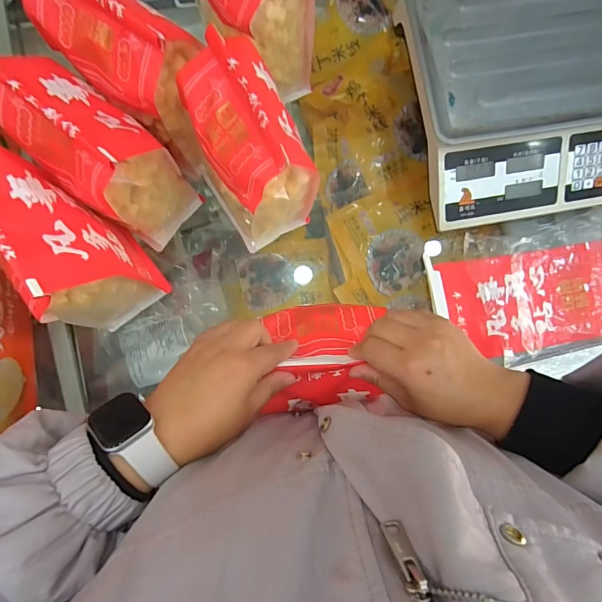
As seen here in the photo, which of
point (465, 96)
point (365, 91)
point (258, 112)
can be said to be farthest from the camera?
point (365, 91)

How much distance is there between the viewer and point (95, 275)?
418mm

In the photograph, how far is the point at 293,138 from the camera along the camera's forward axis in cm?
42.2

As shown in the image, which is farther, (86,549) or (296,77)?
(296,77)

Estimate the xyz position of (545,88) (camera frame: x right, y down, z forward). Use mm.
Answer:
(309, -266, 534)

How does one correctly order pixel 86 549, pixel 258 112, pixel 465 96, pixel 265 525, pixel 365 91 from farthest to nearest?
pixel 365 91, pixel 465 96, pixel 258 112, pixel 86 549, pixel 265 525

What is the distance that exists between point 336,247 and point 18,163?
454 millimetres

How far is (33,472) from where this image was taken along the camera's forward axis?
0.859 feet

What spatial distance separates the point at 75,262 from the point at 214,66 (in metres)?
0.220

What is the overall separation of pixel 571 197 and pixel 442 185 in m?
0.197

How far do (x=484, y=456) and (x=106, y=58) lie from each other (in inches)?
18.62

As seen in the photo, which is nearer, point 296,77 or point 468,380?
point 468,380

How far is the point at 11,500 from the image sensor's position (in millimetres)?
244

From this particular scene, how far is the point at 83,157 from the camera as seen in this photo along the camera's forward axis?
0.403 m

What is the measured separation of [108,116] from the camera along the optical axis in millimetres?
427

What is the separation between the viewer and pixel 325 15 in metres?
0.749

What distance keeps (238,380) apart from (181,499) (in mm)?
88

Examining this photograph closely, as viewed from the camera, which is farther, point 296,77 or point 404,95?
point 404,95

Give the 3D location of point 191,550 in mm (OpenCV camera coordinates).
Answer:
(-53, 121, 200)

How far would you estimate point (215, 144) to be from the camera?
1.408 ft

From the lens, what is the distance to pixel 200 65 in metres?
0.416

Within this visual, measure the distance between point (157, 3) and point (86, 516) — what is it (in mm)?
774

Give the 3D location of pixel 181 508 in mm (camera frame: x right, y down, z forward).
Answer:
(-66, 116, 233)
